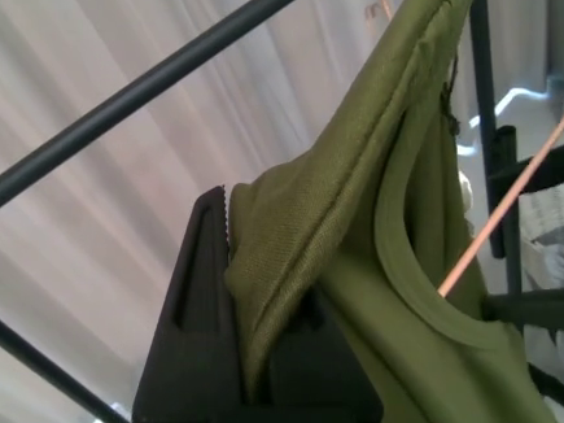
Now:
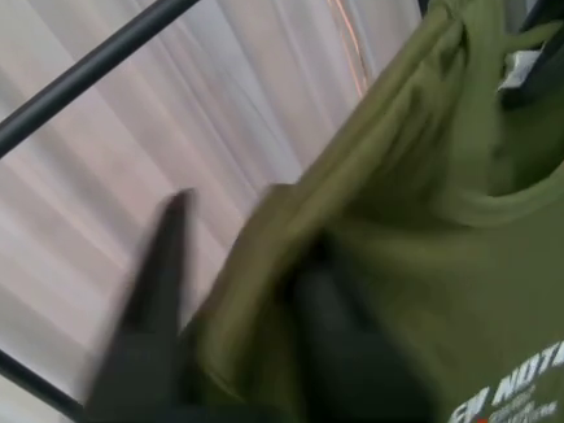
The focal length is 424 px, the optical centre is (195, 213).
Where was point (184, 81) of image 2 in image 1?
[217, 80]
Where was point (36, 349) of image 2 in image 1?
[51, 332]
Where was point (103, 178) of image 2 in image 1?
[128, 171]
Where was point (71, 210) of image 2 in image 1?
[95, 201]
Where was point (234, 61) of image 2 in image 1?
[267, 63]
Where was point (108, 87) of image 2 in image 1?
hidden
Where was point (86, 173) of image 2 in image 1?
[112, 165]
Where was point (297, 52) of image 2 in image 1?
[331, 58]
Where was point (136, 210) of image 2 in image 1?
[158, 205]
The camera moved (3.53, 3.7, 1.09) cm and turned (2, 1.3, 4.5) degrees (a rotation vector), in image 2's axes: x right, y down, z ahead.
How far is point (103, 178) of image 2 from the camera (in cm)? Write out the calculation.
Same point in image 1: (128, 171)
Lens distortion: small
Without the rotation = (128, 171) rotated by (-2, -1.3, -4.5) degrees = (116, 192)
Parallax in y = 192 - 178 = 14 px
Pixels from centre = 192 - 213 = -21 px
Depth = (focal length * move down - pixels from centre * move ahead) / parallax = (424 * 3.7 - (-21) * 1.09) / 14 = (1568.8 - (-22.89)) / 14 = 1591.69 / 14 = 113.7 cm
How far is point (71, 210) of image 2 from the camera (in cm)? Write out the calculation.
Same point in image 1: (95, 201)
Lens distortion: small
Without the rotation = (95, 201) rotated by (-2, -1.3, -4.5) degrees = (85, 224)
Parallax in x = 85 - 71 = 14 px
Pixels from centre = 85 - 195 = -110 px
Depth = (focal length * move right - pixels from centre * move ahead) / parallax = (424 * 3.53 - (-110) * 1.09) / 14 = (1496.72 - (-119.9)) / 14 = 1616.62 / 14 = 115.5 cm
